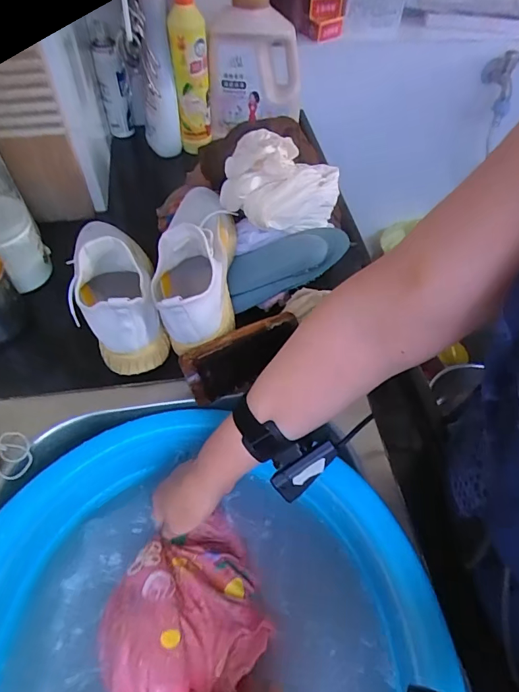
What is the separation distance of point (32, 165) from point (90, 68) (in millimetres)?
273

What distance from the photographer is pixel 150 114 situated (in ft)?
2.471

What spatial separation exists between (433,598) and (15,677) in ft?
1.244

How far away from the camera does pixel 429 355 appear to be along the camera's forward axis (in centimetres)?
32.1

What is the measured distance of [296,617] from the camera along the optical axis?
43.4cm

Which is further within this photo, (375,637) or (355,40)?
(355,40)

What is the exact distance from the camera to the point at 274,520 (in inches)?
19.27

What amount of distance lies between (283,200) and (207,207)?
11.7 centimetres

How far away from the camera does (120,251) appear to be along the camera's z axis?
518 mm

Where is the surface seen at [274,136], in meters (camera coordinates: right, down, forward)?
(0.020, -0.270, 0.557)

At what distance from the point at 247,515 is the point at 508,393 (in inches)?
13.21

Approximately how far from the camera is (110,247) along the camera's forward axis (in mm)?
512

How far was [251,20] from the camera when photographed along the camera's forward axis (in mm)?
659

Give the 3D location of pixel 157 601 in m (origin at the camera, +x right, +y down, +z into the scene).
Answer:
(-0.098, 0.245, 0.416)

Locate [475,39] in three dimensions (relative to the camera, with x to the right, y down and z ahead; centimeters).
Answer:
(41.1, -58.2, 82.1)

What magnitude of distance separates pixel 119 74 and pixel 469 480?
2.602ft

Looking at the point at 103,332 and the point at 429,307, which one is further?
the point at 103,332

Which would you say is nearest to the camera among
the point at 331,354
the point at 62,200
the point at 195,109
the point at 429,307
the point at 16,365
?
the point at 429,307

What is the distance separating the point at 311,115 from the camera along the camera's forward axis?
1104mm

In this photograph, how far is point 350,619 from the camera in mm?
434

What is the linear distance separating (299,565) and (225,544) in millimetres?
84

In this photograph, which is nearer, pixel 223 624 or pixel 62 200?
pixel 223 624

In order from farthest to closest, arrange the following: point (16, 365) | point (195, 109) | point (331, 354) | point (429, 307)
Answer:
point (195, 109)
point (16, 365)
point (331, 354)
point (429, 307)
